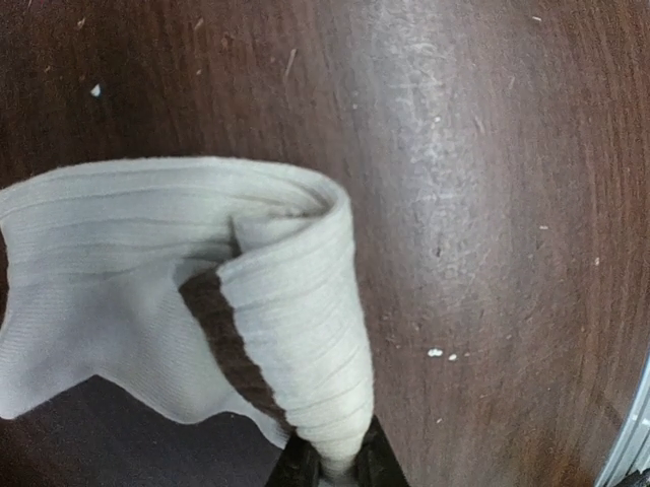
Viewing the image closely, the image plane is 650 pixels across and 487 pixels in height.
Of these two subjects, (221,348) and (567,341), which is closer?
(221,348)

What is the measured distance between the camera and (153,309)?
0.256ft

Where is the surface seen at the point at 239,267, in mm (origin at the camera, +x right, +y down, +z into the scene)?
(-18, 2, 62)

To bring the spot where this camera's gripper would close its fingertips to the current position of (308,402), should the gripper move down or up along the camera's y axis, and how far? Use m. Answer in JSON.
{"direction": "up", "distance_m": 0.022}

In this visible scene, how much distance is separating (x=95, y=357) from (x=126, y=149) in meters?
0.06

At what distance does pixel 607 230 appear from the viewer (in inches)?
3.79

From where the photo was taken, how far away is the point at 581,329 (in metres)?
0.11

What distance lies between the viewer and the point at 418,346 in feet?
0.33

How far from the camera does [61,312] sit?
73 mm

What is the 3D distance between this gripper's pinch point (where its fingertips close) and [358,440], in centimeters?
2.4

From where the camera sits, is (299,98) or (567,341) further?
(567,341)

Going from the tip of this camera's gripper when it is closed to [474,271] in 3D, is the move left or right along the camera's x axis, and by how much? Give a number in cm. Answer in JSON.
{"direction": "right", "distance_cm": 4.0}

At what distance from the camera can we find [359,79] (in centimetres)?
7.5

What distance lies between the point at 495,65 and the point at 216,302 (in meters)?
0.09

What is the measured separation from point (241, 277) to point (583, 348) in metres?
0.13

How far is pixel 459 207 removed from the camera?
8.8cm

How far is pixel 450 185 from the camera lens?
0.09 meters

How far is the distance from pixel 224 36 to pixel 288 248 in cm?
5.5

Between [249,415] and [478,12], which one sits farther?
[249,415]

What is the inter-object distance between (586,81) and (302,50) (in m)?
0.09

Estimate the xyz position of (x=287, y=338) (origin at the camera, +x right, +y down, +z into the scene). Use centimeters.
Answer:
(-0.9, 1.6, 6.5)

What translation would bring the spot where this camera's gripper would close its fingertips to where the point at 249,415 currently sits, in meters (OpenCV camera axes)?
(-0.027, -0.004, 0.001)

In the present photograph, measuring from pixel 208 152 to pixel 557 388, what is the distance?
15.3cm

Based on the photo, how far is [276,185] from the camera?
73 mm

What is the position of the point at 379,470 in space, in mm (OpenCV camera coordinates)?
(10, 47, 64)
